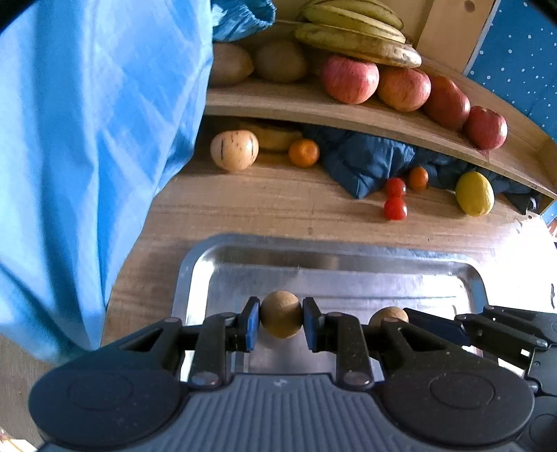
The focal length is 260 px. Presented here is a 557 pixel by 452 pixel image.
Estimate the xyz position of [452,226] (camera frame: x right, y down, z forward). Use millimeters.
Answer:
(208, -17, 264)

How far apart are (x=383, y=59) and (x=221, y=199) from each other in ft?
0.691

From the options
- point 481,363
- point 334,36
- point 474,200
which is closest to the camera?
point 481,363

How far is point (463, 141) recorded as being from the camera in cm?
25.6

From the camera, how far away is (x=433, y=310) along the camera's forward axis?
20.5 cm

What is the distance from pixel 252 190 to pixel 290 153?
59 millimetres

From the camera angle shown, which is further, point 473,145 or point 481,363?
point 473,145

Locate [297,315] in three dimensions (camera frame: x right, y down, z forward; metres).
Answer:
(0.009, 0.041, 0.136)

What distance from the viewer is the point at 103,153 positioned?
0.490 ft

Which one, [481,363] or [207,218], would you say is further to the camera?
[207,218]

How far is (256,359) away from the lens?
16.9 cm

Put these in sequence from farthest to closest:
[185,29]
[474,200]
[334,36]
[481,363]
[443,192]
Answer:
[443,192] → [474,200] → [334,36] → [185,29] → [481,363]

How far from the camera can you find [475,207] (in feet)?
0.827

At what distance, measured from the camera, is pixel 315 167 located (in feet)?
0.905

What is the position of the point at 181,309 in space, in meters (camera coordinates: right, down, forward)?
(-0.069, 0.047, 0.164)

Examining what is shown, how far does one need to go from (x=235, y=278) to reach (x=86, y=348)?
0.620ft

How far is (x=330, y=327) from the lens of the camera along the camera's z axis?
10.4 cm

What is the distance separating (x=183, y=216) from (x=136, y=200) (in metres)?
0.054

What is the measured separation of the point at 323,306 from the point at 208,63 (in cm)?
23.0

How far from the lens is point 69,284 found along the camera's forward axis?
0.473 feet

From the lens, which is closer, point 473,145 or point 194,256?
point 194,256

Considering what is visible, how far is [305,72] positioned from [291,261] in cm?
20.2

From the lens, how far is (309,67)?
23.3 centimetres
